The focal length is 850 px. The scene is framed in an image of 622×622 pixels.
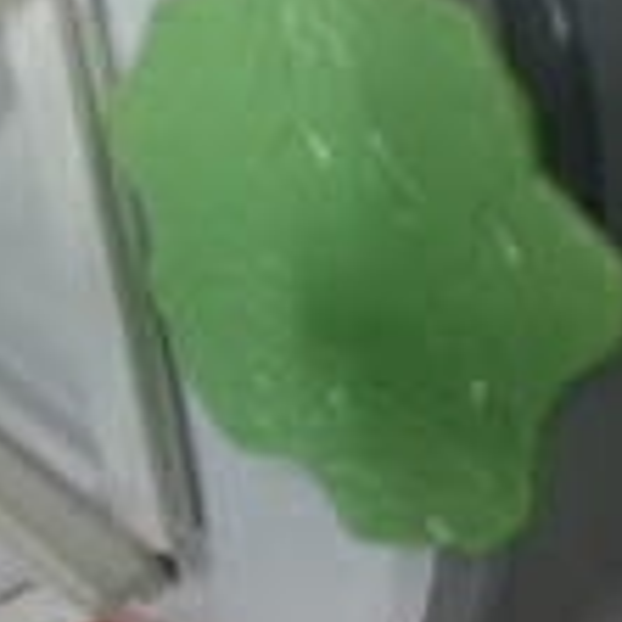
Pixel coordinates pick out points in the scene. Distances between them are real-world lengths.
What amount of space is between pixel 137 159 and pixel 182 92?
0.015 meters

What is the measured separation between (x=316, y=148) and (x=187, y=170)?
2.3 centimetres

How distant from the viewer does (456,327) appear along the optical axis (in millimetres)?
90

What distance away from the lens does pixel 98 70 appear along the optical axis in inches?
4.77

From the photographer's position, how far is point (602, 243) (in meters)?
0.076

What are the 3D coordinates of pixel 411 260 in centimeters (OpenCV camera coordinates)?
(1.1, -0.5, 9.2)

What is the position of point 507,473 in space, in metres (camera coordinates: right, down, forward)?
(0.021, 0.018, 0.092)

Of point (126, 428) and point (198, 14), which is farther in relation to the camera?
point (126, 428)

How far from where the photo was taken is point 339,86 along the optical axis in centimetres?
9.1

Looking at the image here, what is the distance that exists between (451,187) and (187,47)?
40 mm

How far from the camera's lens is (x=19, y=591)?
0.168 m

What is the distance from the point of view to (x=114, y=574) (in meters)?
0.138

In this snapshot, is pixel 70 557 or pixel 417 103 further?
pixel 70 557

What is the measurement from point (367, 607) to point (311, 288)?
0.052 m

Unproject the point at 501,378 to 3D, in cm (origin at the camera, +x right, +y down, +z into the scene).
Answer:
(2.0, 0.7, 8.8)

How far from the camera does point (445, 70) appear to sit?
0.081m

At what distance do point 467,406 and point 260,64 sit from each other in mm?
45

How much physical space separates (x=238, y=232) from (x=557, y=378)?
0.150ft

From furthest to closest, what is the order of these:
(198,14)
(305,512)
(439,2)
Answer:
(305,512)
(198,14)
(439,2)

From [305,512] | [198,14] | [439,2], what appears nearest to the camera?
[439,2]

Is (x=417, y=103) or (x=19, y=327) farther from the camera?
(x=19, y=327)

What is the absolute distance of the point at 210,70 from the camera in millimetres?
104

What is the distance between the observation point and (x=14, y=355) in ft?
0.503
